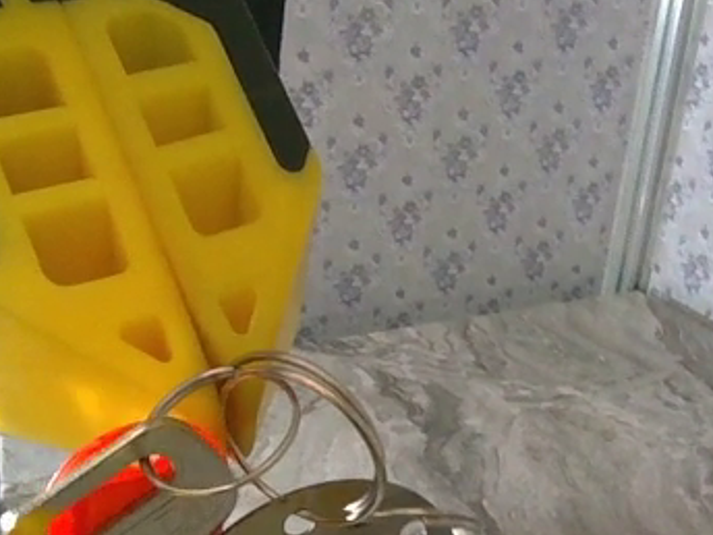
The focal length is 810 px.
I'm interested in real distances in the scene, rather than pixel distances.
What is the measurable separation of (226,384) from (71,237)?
0.027 meters

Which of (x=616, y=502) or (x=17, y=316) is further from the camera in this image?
(x=616, y=502)

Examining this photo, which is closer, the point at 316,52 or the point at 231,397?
the point at 231,397

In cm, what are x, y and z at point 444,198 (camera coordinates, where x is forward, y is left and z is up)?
(88.4, -9.3, 7.3)

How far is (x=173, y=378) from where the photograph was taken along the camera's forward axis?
93 mm

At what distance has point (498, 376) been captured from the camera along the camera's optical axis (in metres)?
0.763

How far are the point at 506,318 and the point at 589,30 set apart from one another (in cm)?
31.3

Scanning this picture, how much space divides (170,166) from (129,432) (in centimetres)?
3.5

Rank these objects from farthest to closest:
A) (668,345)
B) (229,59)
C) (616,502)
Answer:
(668,345) > (616,502) > (229,59)

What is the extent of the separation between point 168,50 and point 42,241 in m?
0.036

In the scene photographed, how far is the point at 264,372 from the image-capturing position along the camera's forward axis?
9.7 centimetres

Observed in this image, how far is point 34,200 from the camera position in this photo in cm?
9.6

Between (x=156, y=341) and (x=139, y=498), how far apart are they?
0.062ft

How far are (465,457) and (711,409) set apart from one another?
0.239 meters

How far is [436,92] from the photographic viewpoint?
83.4 centimetres

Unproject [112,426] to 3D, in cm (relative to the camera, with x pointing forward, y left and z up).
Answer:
(9.6, 3.0, -1.9)

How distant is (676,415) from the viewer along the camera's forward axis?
0.714 metres

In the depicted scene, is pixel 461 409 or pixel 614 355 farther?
pixel 614 355

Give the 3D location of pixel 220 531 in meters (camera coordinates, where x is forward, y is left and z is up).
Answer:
(0.095, 0.016, -0.032)

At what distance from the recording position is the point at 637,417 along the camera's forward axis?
0.707 meters

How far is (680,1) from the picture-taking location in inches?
34.68

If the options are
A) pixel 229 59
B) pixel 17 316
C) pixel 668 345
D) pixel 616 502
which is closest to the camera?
pixel 17 316

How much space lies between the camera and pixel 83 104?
103mm
